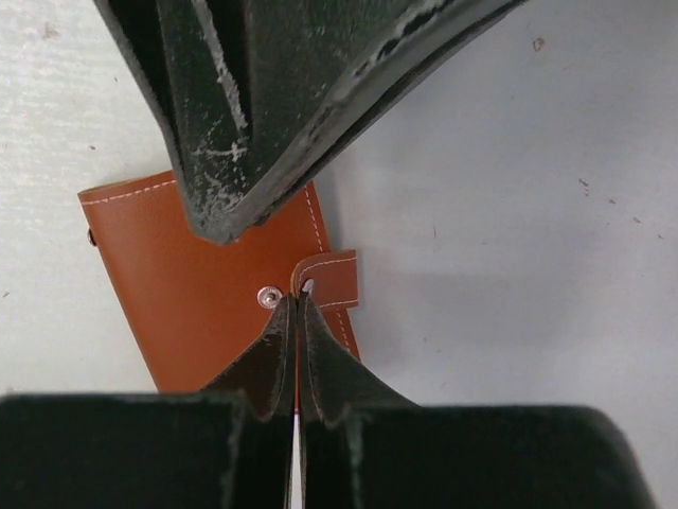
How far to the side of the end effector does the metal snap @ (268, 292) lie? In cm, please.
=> It comes to 1.0 centimetres to the left.
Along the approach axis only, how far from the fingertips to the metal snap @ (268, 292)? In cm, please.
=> That'd be 1.1 centimetres.
